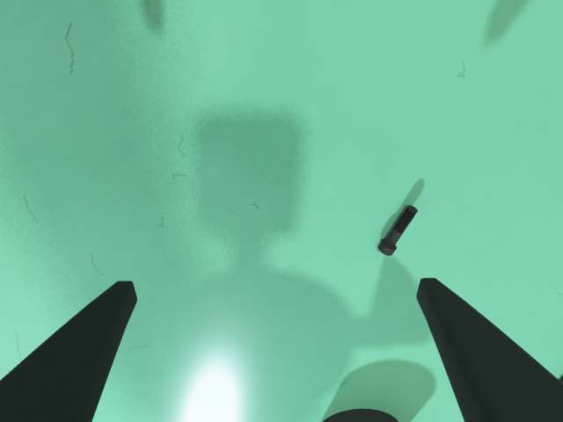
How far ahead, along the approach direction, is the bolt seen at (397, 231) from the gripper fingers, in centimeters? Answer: 2.8 centimeters
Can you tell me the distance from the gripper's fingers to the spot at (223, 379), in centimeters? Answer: 10.3 centimeters
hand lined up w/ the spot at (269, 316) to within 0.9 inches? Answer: no
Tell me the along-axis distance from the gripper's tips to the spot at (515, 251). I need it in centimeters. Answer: 3.2 centimeters
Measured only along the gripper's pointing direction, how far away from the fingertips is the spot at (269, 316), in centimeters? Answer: 3.3 centimeters
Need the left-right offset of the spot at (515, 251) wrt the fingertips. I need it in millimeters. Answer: 93 millimeters right
